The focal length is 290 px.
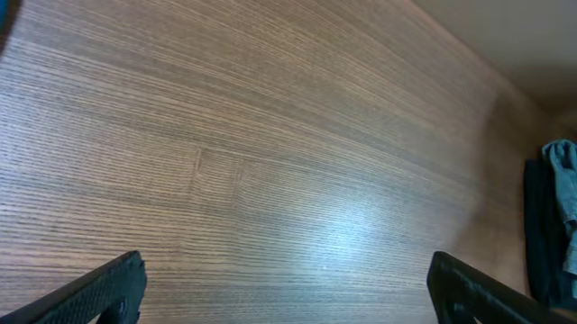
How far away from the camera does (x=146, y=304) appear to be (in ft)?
0.659

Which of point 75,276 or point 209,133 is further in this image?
point 209,133

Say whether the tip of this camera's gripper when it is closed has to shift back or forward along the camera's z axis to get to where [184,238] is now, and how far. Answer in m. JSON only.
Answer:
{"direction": "forward", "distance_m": 0.124}

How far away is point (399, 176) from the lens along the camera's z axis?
0.355 meters

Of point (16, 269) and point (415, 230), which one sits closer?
point (16, 269)

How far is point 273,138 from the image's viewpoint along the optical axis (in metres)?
0.268

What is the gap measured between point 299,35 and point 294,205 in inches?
6.74

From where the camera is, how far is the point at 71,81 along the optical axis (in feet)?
0.630

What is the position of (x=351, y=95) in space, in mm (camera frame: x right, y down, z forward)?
(69, -75, 326)

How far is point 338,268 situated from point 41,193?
0.247 meters

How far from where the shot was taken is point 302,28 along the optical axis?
29.9 centimetres

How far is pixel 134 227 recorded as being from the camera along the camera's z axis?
0.665 feet

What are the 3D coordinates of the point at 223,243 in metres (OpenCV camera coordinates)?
(-0.053, 0.065, 0.234)

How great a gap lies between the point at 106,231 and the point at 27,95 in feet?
0.320

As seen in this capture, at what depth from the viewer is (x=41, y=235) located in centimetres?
17.6

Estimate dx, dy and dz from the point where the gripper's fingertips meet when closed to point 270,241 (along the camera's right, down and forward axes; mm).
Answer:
(-15, 35, 161)

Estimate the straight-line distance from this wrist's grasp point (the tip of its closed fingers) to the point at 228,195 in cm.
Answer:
15.3

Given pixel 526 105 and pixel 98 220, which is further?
pixel 526 105

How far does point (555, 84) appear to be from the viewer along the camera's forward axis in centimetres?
54.3

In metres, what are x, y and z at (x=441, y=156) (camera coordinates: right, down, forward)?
(0.212, -0.009, 0.406)

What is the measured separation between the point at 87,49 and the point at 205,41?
0.084m

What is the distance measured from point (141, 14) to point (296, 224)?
8.38 inches

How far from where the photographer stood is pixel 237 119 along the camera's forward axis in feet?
0.825

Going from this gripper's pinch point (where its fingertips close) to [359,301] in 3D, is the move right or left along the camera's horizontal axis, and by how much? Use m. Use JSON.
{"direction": "right", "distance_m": 0.073}

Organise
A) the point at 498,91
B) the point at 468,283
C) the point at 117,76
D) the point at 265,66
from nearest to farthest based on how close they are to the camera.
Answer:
1. the point at 468,283
2. the point at 117,76
3. the point at 265,66
4. the point at 498,91

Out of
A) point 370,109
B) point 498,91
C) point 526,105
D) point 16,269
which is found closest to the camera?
point 16,269

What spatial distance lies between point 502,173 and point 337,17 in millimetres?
399
